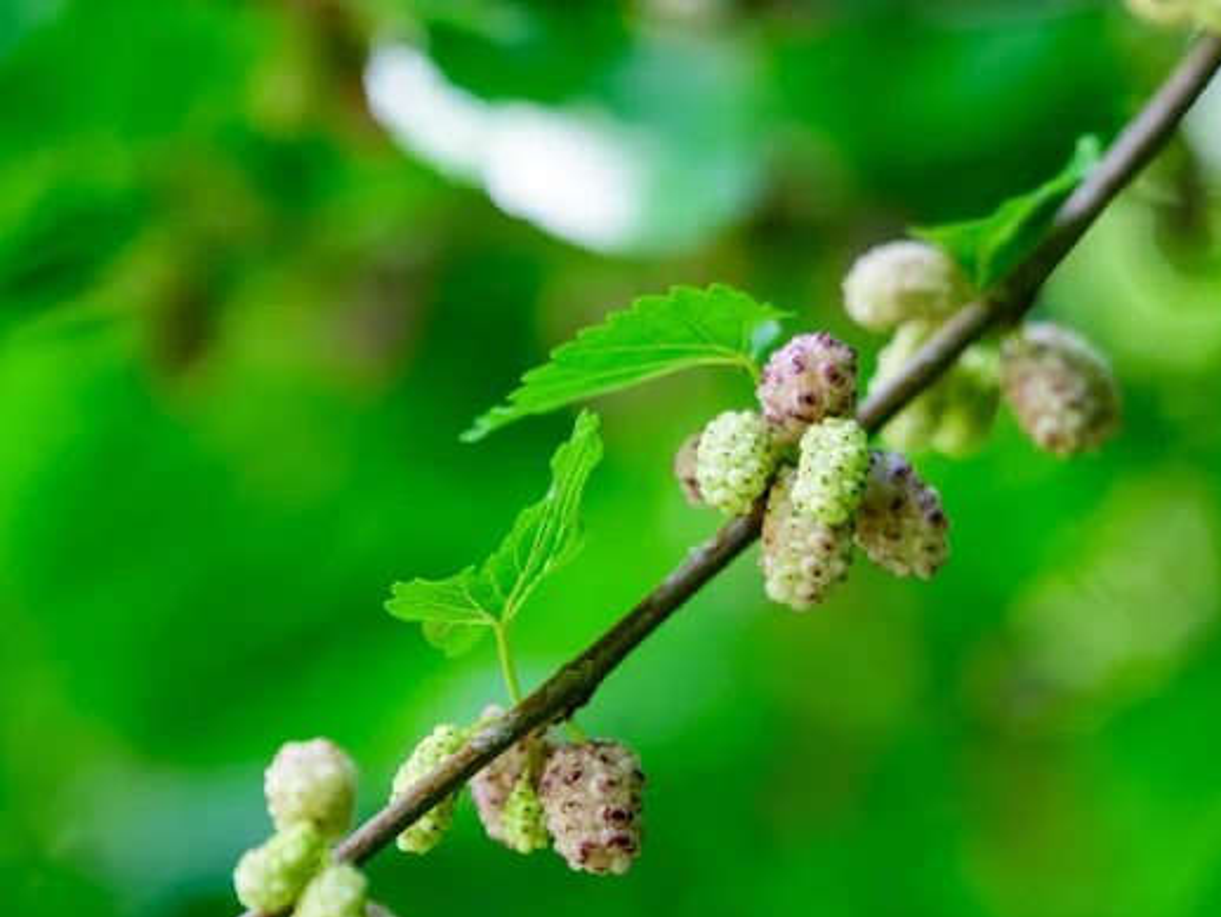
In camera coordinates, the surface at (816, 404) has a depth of 0.289 m.
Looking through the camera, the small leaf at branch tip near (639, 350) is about 0.312 m away.
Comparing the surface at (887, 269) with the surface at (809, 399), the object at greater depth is the surface at (887, 269).
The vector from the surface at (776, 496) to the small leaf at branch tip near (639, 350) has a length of 0.034 m.
